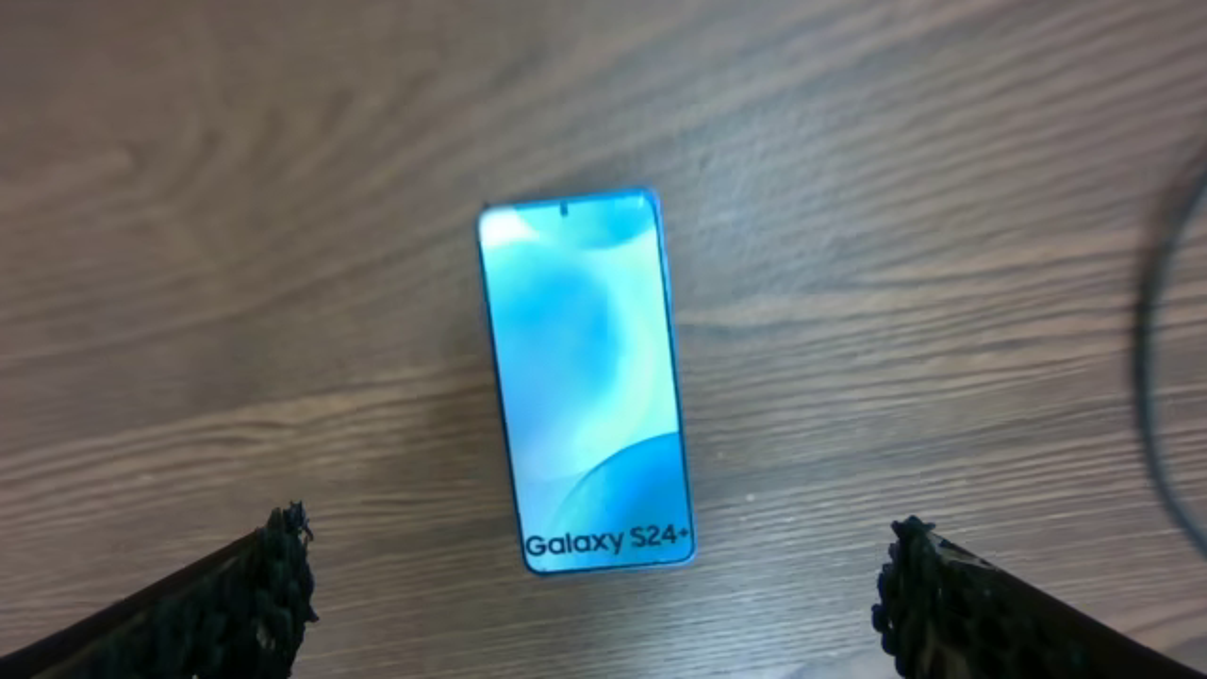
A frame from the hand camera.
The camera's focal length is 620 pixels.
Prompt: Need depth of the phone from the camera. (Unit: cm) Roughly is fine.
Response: 25 centimetres.

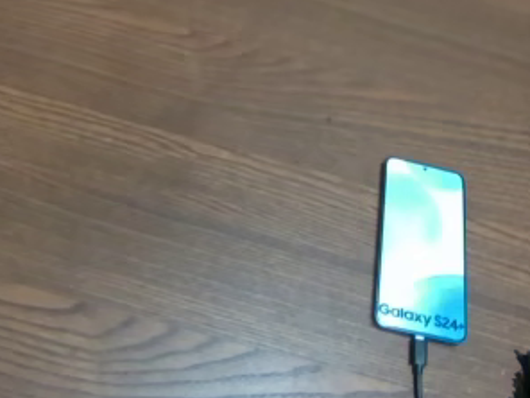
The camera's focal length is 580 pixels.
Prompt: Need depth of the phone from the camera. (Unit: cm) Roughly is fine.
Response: 47 centimetres.

